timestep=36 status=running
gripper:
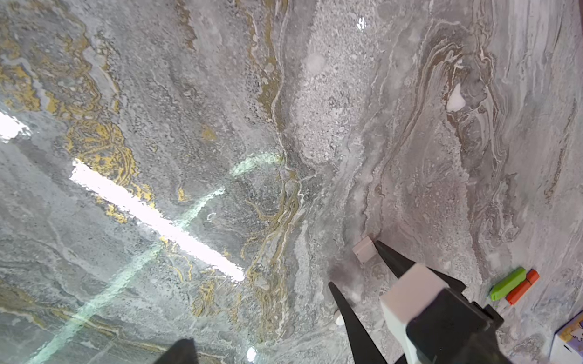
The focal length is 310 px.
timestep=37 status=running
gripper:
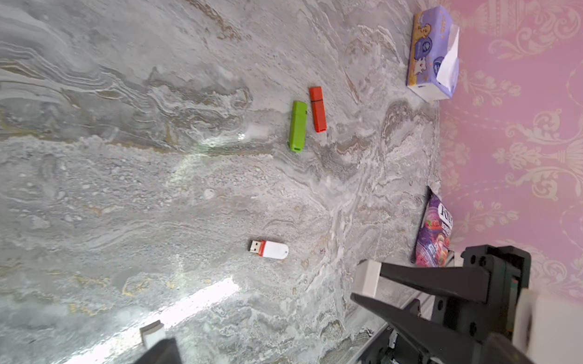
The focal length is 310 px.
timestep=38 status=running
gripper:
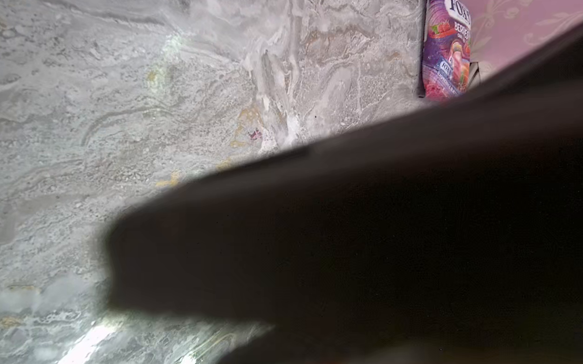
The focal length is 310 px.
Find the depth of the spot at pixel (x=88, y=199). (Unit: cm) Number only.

19.4

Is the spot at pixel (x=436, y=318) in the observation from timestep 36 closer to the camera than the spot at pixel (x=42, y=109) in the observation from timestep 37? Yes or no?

Yes.

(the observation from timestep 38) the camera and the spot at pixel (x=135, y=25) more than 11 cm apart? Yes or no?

Yes.

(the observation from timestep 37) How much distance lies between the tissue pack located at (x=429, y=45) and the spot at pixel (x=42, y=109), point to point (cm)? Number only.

54.3

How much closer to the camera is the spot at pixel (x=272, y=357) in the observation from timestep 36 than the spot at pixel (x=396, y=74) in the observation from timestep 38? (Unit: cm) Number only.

9.5

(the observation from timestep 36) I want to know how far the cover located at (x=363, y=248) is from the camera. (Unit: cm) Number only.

27.0

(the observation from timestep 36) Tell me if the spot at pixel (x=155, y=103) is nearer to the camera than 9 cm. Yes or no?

No.

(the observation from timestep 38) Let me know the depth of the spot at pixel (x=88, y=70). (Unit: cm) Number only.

18.8

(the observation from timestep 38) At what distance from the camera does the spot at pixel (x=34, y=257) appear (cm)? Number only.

18.3

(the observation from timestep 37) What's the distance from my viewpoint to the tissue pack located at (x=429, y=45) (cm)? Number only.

53.2

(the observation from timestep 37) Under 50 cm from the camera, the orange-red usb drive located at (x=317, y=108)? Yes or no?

Yes.

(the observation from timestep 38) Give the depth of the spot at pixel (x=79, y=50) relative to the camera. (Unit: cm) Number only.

18.5

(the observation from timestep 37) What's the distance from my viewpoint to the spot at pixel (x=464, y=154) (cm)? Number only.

70.9

